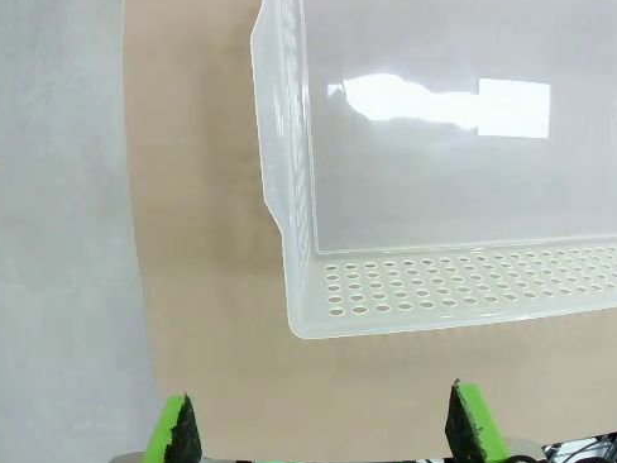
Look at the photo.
| nearest to cam (the spot at pixel [250, 130]|the spot at pixel [463, 395]) | spot at pixel [463, 395] |
| distance from camera to the basket @ [474, 296] (meters) | 0.235 |
| the spot at pixel [353, 24] distance from viewpoint (meters) | 0.243 |
| the basket @ [474, 296] ↔ the spot at pixel [242, 442] distance (meters) | 0.224 |
| distance between the spot at pixel [386, 210] and the spot at pixel [353, 24] (meters) | 0.114 |
| d(the spot at pixel [250, 130], the spot at pixel [463, 395]) (meters) | 0.194 |
